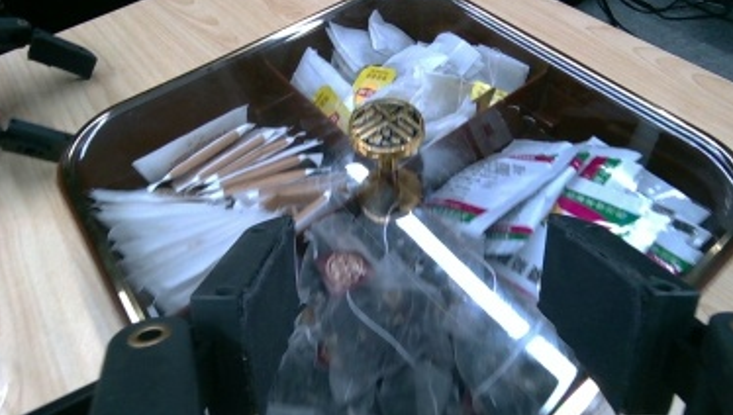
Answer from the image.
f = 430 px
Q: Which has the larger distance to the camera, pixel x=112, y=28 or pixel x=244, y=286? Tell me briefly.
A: Pixel x=112, y=28.
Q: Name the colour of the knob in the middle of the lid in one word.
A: Gold
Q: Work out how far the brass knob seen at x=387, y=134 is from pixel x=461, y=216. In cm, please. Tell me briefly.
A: Just about 5.3 centimeters.
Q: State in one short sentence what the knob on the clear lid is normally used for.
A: It is used for lifting the lid.
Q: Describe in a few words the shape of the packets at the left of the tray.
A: Long, thin sticks
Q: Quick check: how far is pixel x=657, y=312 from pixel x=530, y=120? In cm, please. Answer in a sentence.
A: It's about 22.3 centimeters.
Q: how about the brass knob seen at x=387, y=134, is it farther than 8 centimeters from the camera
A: Yes.
